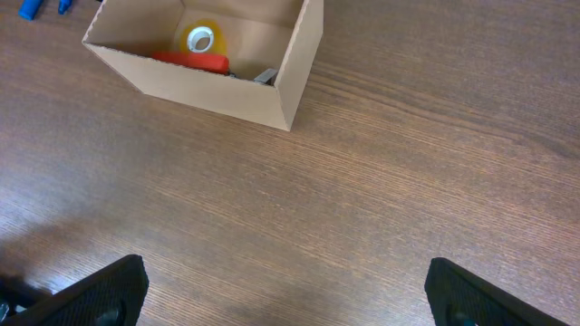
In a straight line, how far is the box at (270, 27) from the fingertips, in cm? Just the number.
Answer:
33.9
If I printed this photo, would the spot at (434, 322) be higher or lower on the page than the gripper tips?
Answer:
lower
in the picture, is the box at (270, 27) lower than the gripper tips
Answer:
no
